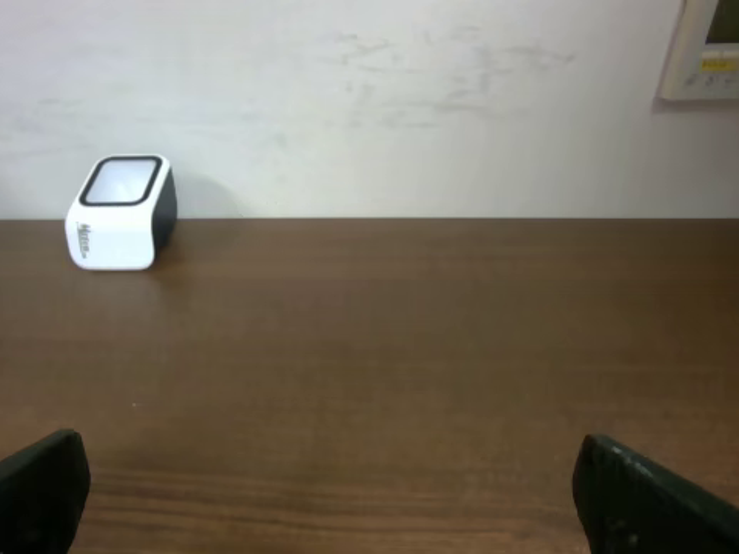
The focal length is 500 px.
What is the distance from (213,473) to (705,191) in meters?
0.662

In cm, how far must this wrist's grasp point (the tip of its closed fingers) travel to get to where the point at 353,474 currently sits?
21.8

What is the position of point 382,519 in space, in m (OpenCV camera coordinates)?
(0.007, 0.132, 0.272)

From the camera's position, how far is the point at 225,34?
0.532m

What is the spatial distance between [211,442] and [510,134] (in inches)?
18.89

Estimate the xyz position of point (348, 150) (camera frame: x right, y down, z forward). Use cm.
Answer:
(-2.6, -15.3, 60.1)

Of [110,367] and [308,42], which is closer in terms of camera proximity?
[110,367]

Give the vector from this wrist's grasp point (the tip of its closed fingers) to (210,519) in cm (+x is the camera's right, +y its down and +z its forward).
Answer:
(-7.9, 9.8, 17.1)

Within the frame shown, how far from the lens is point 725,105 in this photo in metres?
0.601

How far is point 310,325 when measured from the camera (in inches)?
16.89

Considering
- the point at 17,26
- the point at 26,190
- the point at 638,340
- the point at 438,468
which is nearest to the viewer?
the point at 438,468

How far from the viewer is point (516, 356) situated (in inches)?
15.87

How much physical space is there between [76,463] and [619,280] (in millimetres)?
524

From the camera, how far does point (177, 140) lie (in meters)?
0.584

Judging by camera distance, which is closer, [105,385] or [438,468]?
[438,468]

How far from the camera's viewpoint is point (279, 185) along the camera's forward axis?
2.026 ft

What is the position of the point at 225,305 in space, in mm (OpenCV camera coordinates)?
(-134, 26, 455)

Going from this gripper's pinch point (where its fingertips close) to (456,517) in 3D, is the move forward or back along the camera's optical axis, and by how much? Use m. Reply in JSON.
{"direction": "forward", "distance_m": 0.181}

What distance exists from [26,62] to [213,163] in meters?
0.234

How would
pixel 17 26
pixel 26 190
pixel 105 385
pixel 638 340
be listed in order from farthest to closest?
1. pixel 26 190
2. pixel 17 26
3. pixel 638 340
4. pixel 105 385

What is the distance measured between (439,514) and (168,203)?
0.438m

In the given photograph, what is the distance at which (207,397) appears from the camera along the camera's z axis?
348 millimetres

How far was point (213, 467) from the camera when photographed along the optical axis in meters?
0.296

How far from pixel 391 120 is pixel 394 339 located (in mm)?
289

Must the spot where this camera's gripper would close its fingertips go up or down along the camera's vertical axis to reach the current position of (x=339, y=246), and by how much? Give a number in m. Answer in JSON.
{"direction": "up", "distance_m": 0.068}

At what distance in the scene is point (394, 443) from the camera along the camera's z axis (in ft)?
1.047

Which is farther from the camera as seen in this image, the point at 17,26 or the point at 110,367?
the point at 17,26
